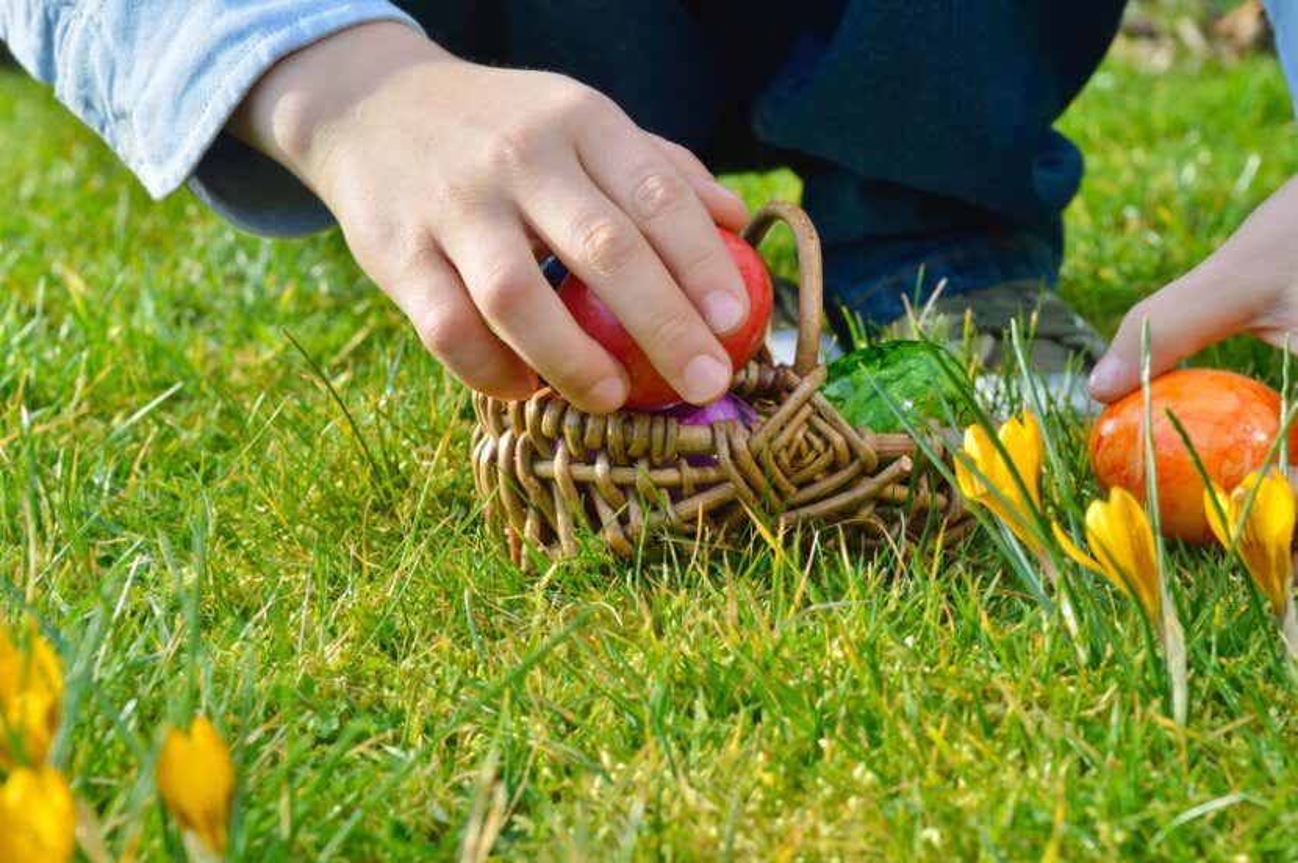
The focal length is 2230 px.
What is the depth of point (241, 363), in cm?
81.6
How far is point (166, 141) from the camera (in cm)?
65.1
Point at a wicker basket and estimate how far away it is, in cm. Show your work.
Location: (712, 460)
Opposite edges: (477, 474), (946, 436)
Size in pixels = sqrt((946 - 477)^2 + (474 - 436)^2) = 471 px
True size: about 12.7 cm
Depth = focal length * true size / size in pixels = 2230 * 12.7 / 471 = 60.1 cm
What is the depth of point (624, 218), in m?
0.571
